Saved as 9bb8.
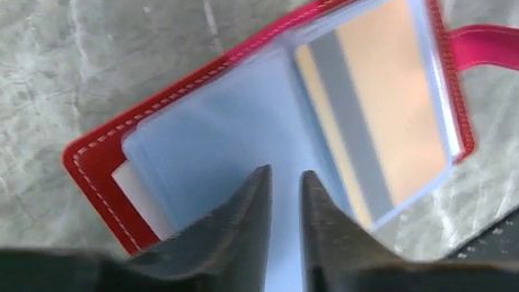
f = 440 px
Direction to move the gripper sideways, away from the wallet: left.
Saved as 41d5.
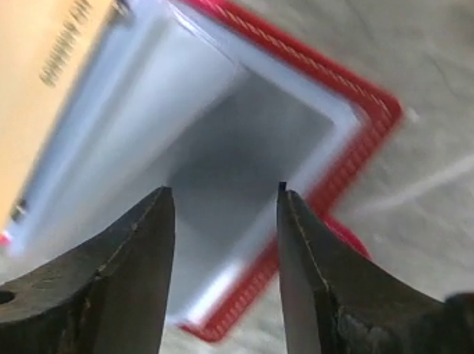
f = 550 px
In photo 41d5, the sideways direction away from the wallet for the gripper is right.
